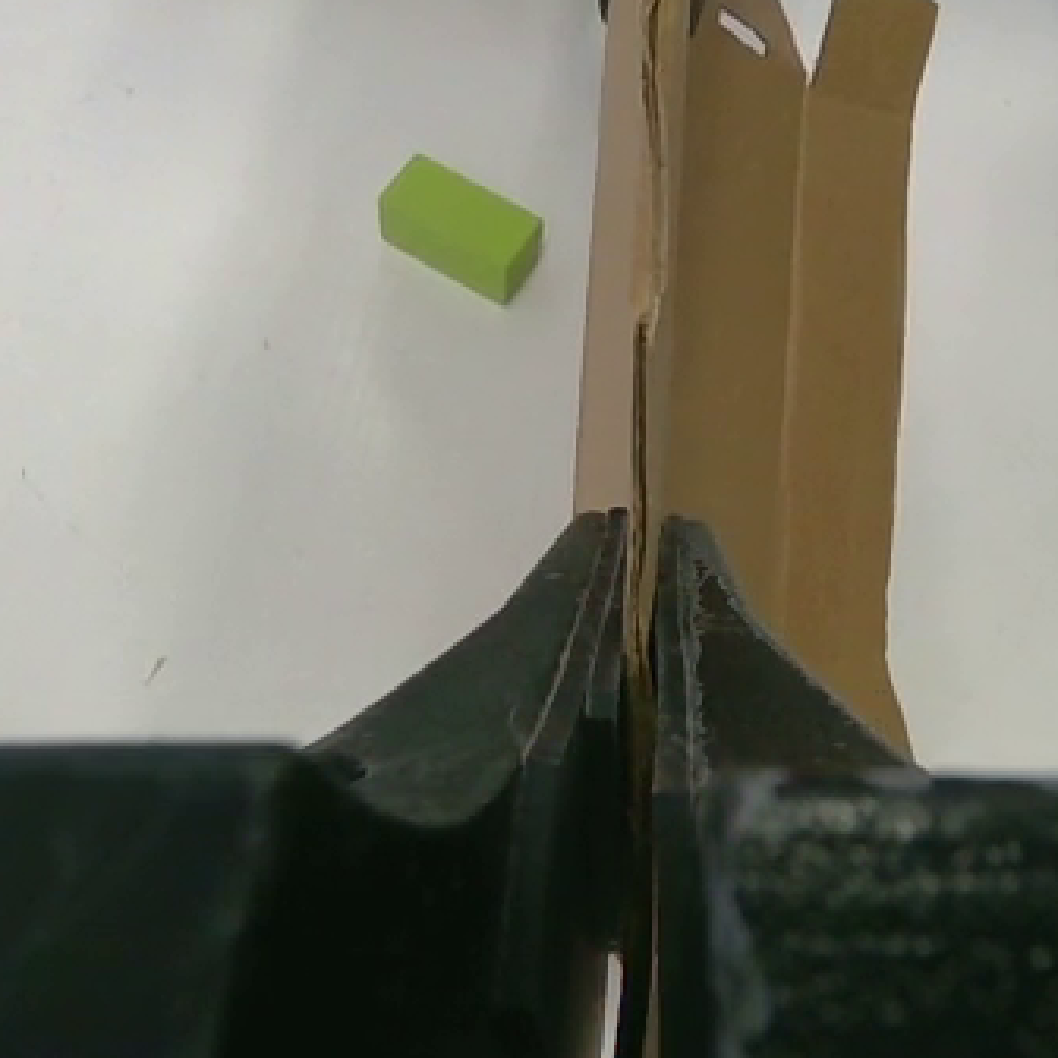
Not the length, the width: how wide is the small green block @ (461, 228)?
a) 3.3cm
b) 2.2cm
a
